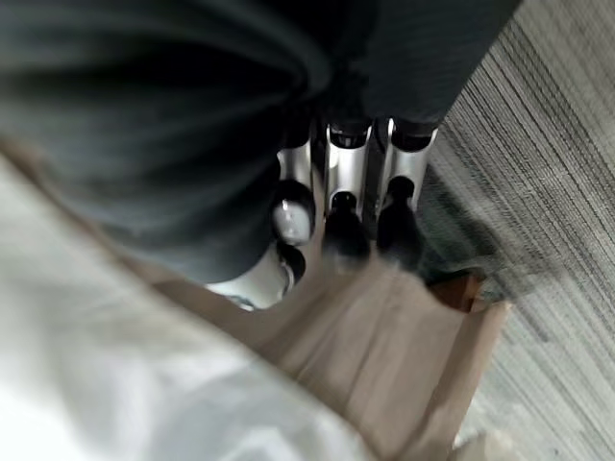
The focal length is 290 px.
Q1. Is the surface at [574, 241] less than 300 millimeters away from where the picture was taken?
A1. No

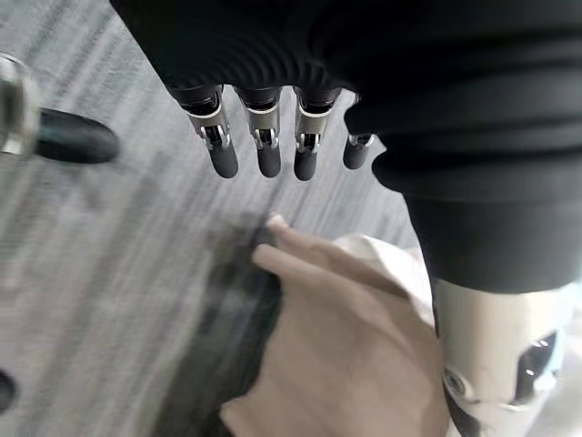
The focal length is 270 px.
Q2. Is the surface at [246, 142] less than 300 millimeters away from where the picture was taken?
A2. No

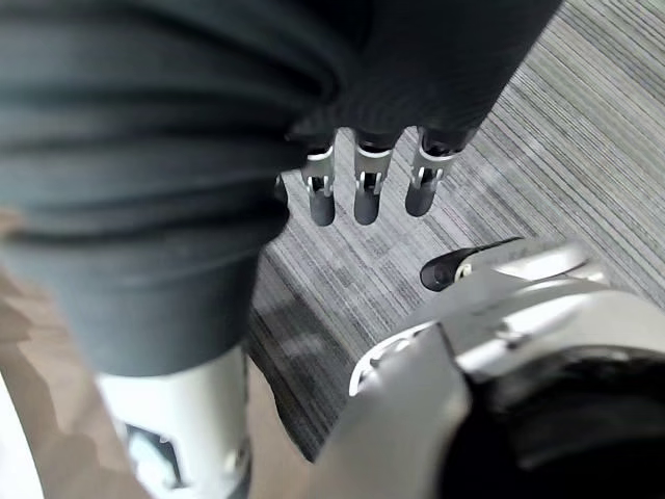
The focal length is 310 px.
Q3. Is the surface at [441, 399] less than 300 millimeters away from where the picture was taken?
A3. Yes

